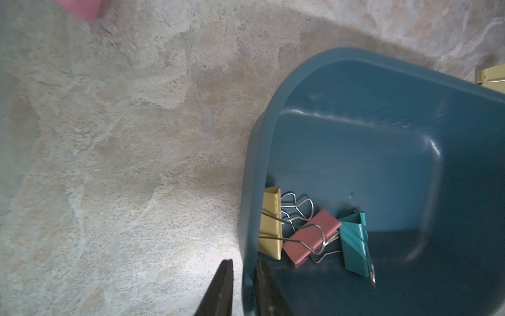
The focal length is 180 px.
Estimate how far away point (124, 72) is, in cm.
11.5
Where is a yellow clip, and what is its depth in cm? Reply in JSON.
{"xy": [271, 226], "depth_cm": 13.8}
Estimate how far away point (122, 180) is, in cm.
12.2
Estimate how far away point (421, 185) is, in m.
0.190
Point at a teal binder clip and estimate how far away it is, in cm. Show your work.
Pixel: (353, 234)
Edges: (342, 253), (368, 248)
Size in the image = √((368 - 342)² + (253 - 248)²) = 26 px
Real size ≈ 2.4 cm
Distance = focal length · real size / size in the image = 180 · 2.4 / 26 = 16.6 cm
